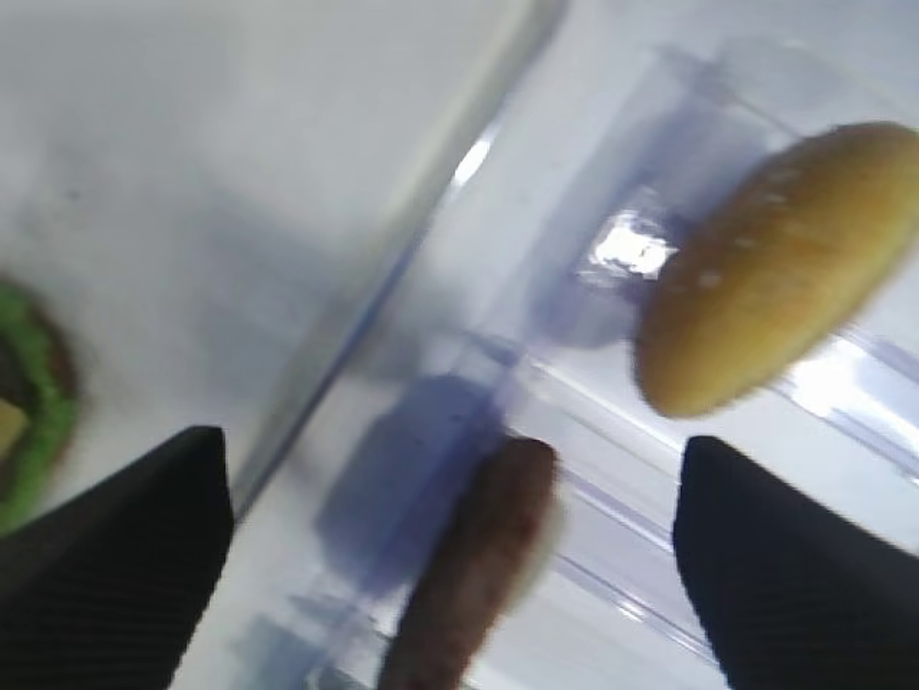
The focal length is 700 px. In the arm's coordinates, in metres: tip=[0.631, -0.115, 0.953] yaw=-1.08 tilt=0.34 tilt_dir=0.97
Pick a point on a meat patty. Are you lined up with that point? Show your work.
Meat patty: at (474, 562)
Spot straight below the gripper: (519, 361)
Gap right in the picture ≈ -0.007 m
Gap up in the picture ≈ -0.046 m
Picture right, in the arm's axes = (cos(yaw), sin(yaw)) = (cos(-1.08), sin(-1.08)) = (0.471, -0.882)
Picture up, in the arm's axes = (-sin(yaw), cos(yaw)) = (0.882, 0.471)
Move = gap right × picture right + gap up × picture up = -0.007 × (0.471, -0.882) + (-0.046) × (0.882, 0.471) = (-0.044, -0.015) m
Target = tip + move = (0.631, -0.115) + (-0.044, -0.015) = (0.587, -0.130) m
Length of the move = √((-0.044)² + (-0.015)²) = 0.046 m
Lined up (within 0.02 m)? 0.046 ≥ 0.02, so no
